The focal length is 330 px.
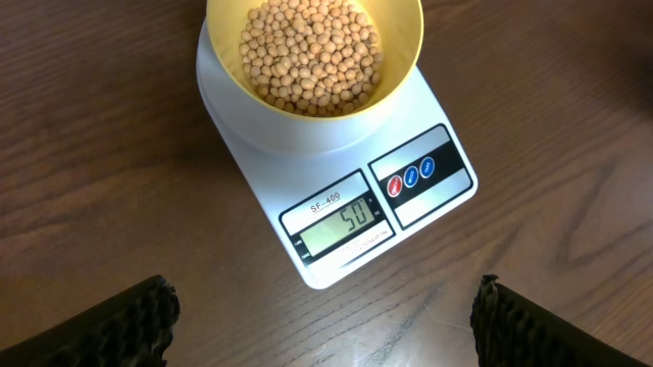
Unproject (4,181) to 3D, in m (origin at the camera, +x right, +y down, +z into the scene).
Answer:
(-0.226, -0.002, 0.228)

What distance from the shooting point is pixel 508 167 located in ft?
0.904

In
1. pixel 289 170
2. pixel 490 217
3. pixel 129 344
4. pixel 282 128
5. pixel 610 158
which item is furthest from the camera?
pixel 610 158

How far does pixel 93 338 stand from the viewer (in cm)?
6.7

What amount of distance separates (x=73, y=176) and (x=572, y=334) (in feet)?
0.947

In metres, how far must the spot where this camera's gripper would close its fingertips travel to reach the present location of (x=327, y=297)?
0.158

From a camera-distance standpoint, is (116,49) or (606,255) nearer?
(116,49)

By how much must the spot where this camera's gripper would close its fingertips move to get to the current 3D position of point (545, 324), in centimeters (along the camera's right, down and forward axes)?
(4.8, -0.3, -2.3)

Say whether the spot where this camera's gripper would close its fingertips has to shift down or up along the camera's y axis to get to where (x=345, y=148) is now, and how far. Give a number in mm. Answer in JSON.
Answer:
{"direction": "up", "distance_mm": 58}

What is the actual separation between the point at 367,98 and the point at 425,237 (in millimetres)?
120

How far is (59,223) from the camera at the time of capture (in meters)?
0.229

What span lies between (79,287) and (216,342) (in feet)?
0.333

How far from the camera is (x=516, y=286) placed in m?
0.264

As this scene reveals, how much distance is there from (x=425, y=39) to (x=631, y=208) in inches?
9.09

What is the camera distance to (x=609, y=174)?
28.6cm

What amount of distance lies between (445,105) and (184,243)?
0.759 feet

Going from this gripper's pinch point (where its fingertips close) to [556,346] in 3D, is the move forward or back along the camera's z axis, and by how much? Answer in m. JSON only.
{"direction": "back", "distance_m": 0.027}

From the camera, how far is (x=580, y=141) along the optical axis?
0.287 m

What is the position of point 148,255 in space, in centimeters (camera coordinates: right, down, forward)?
(-12.9, 5.1, 23.4)

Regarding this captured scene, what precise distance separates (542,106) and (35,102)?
401 mm

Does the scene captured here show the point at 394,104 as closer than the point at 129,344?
No

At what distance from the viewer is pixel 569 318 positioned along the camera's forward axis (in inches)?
10.49

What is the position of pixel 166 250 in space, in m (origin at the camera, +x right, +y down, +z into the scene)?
(-0.116, 0.047, 0.236)

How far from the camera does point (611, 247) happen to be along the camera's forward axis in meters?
0.278

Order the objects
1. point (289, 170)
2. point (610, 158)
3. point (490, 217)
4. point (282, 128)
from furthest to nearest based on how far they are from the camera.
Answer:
point (610, 158) > point (490, 217) > point (289, 170) > point (282, 128)

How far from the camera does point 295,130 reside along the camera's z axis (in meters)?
0.205

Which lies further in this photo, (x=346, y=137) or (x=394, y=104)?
(x=394, y=104)
